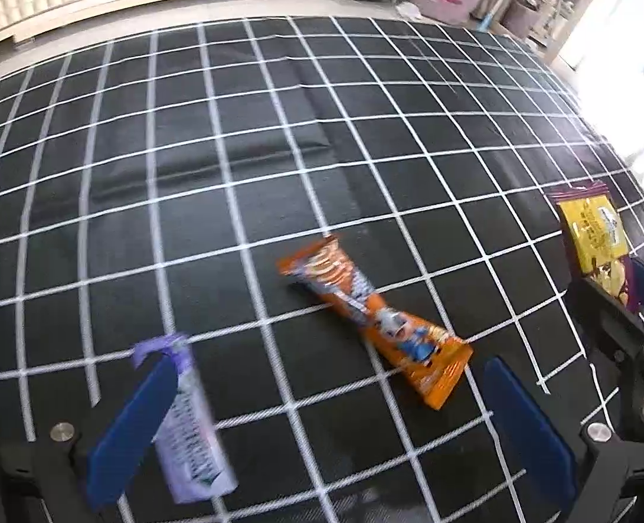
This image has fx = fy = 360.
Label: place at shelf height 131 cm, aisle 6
(1) Less than 40 cm between the lens and pixel [131, 118]? Return a boolean.
Solution: true
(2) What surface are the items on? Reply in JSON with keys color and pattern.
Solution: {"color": "black", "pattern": "white grid"}
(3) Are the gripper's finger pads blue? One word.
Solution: Yes
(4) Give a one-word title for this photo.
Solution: Snacks
(5) Is the orange snack bar at pixel [373, 319] set back farther from the camera than the white grid at pixel [264, 136]? Return a boolean.
Solution: false
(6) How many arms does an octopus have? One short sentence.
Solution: An octopus has eight arms.
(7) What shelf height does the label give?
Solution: 131 cm
